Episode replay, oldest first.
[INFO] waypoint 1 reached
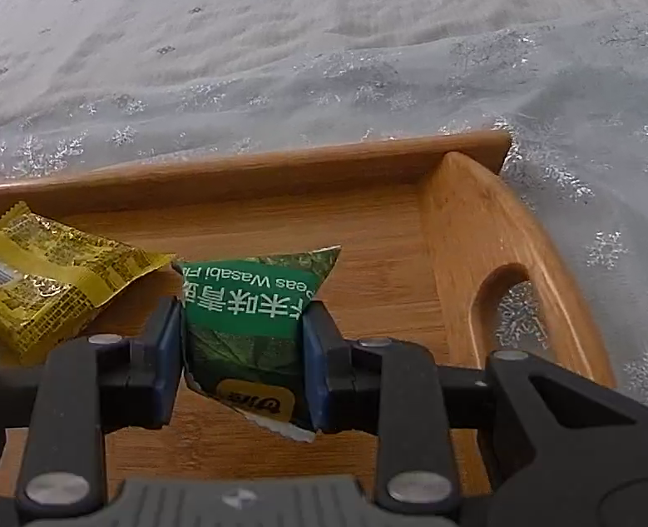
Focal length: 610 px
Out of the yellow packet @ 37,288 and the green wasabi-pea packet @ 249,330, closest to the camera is the green wasabi-pea packet.
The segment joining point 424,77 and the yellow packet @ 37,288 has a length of 222 millimetres.
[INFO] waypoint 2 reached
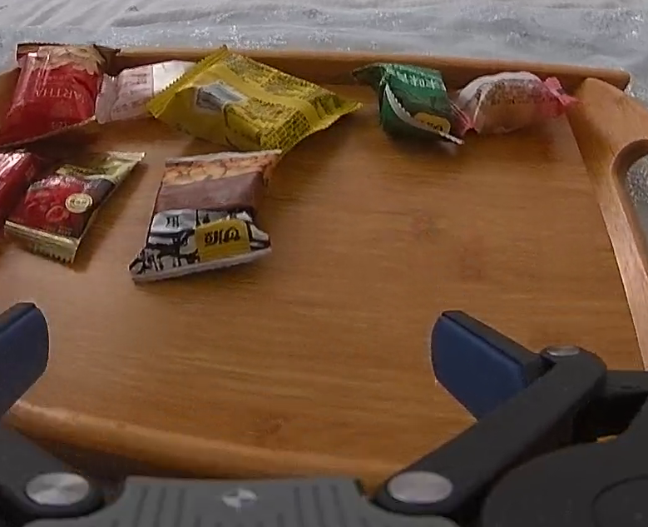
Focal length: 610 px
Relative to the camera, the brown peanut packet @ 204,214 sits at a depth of 233 millimetres.
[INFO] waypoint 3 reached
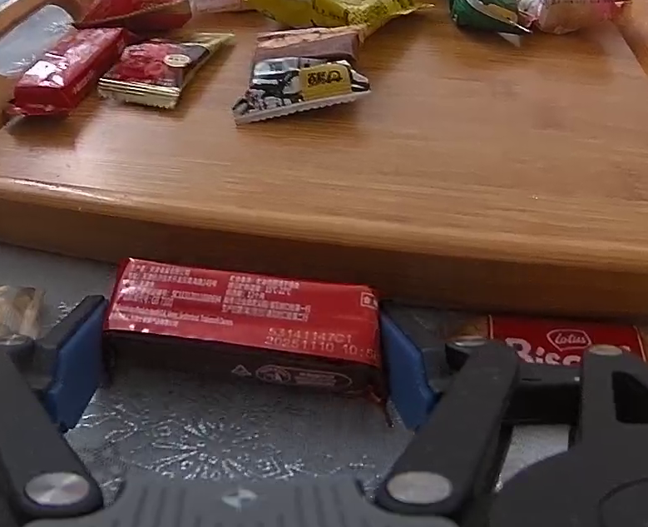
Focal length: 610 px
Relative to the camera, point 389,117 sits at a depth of 243 millimetres.
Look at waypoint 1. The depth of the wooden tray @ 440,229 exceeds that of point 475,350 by 43 millimetres.
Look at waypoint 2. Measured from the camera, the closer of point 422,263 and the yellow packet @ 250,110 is point 422,263.
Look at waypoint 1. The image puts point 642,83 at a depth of 271 millimetres.
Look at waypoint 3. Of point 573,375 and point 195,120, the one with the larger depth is point 195,120.
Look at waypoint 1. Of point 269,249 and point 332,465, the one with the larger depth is point 269,249.
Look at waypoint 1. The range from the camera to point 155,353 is 103 millimetres.
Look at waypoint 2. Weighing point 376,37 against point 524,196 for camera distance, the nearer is point 524,196.
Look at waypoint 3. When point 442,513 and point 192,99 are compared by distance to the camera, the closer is point 442,513.
